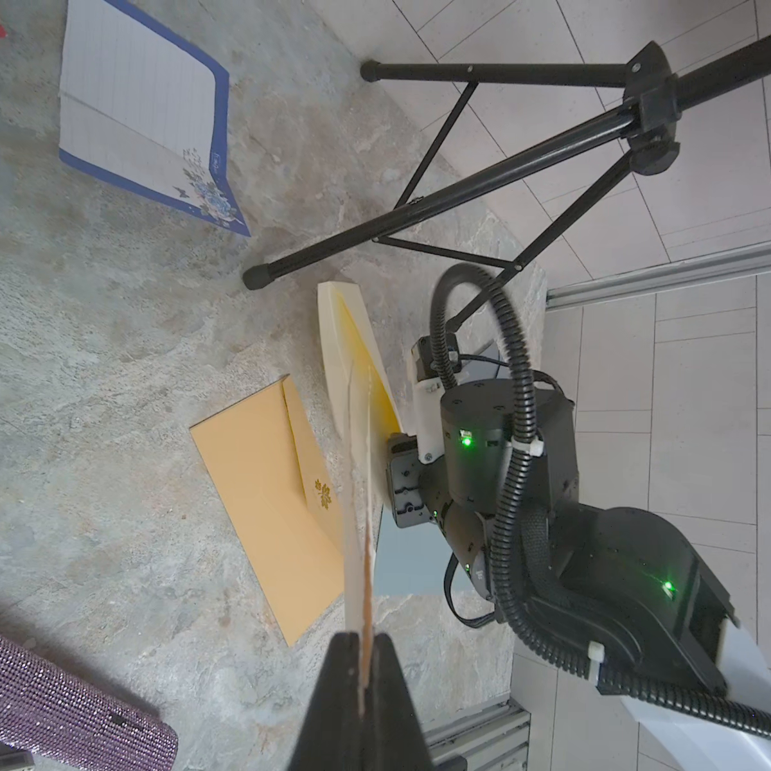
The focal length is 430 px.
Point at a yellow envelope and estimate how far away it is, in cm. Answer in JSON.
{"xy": [256, 443], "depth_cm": 38.5}
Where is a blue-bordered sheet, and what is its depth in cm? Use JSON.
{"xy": [145, 89], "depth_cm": 32.1}
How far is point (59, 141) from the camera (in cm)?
28.5
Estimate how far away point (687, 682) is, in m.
0.207
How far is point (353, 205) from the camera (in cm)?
47.3
